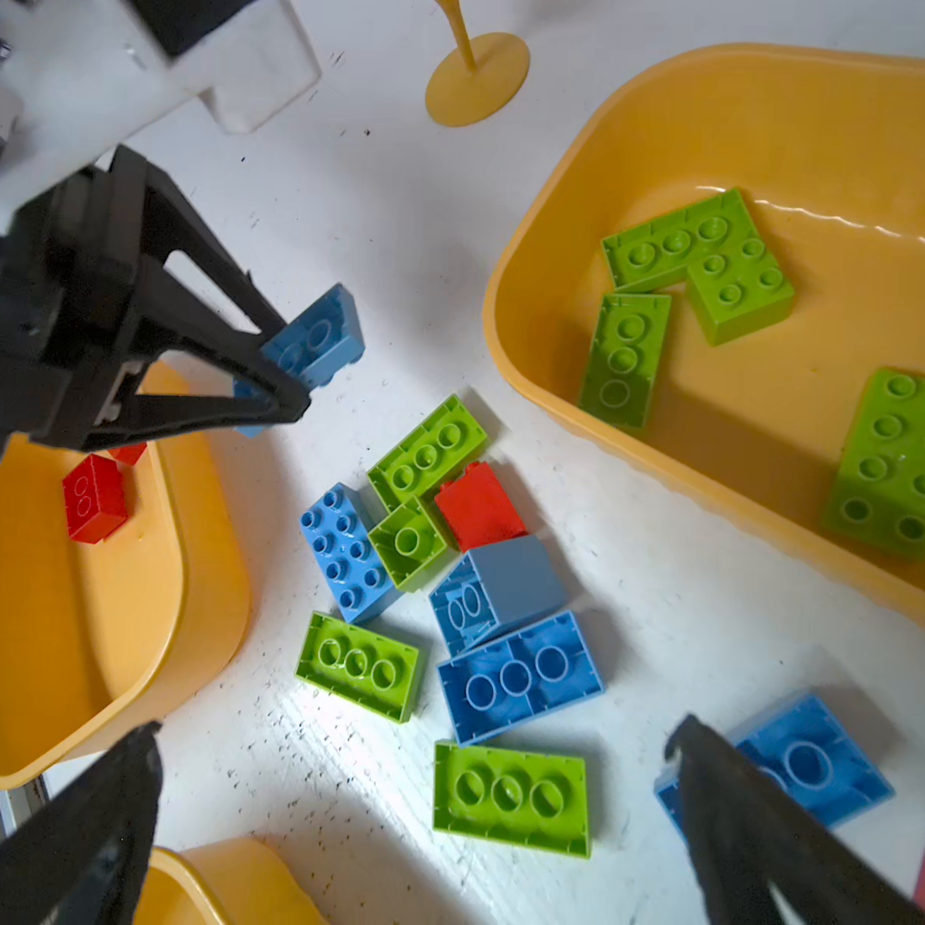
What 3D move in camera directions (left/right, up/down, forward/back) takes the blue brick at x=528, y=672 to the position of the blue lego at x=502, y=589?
Left: 1.0cm, up: 3.1cm, forward: 0.3cm.
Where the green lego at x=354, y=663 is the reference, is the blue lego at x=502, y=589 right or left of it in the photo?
Right.
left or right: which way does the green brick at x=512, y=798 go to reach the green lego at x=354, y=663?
Left.
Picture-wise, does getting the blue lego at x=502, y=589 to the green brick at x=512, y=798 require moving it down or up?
Down.
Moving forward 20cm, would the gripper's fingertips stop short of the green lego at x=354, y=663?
Nope.
